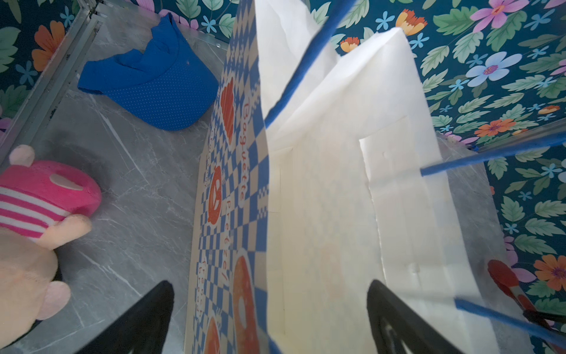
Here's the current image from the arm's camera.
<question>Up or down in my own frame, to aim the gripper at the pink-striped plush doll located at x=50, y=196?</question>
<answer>It's down.</answer>
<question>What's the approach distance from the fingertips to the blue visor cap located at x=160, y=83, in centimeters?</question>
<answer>Looks like 29.4 centimeters.</answer>
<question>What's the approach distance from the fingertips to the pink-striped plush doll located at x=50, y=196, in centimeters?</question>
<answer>Looks like 12.6 centimeters.</answer>
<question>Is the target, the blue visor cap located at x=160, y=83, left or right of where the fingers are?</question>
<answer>From what I can see, left.</answer>
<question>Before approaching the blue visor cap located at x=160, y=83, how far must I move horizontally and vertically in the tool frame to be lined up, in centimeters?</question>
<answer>The gripper should go 17.7 centimeters left and 7.4 centimeters up.</answer>
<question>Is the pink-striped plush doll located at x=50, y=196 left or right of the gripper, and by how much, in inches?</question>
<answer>Roughly 9.4 inches left.</answer>
